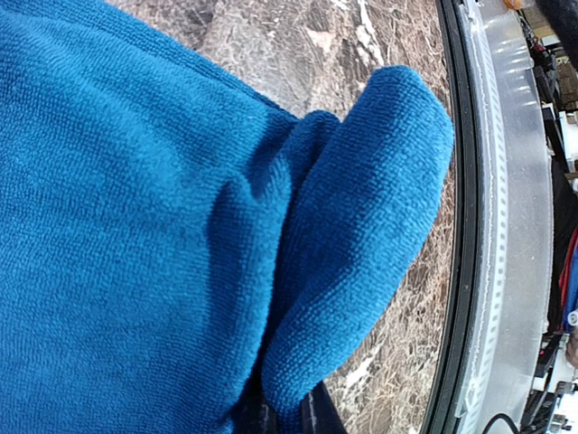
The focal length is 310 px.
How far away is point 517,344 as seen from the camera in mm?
295

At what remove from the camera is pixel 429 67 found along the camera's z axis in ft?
0.592

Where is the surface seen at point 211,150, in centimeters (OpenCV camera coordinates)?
(-1.9, -1.9, 8.3)

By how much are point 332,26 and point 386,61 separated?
0.040 meters

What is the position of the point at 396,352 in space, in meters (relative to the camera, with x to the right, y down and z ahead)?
(0.061, 0.071, 0.146)

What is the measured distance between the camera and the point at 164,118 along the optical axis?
0.075 metres

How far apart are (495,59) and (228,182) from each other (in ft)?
1.279

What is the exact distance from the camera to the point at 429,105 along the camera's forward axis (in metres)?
0.070

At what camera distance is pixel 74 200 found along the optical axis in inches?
2.43

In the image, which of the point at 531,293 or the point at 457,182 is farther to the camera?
the point at 531,293

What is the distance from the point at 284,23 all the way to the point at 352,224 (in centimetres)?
9.6

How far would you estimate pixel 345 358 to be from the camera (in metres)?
0.074

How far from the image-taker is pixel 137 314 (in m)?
0.072

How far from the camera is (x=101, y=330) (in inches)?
2.62

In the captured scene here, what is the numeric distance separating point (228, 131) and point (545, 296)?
0.636m

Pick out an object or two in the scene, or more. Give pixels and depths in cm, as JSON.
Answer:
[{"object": "blue towel", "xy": [135, 226], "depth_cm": 7.1}]

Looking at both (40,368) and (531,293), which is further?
(531,293)
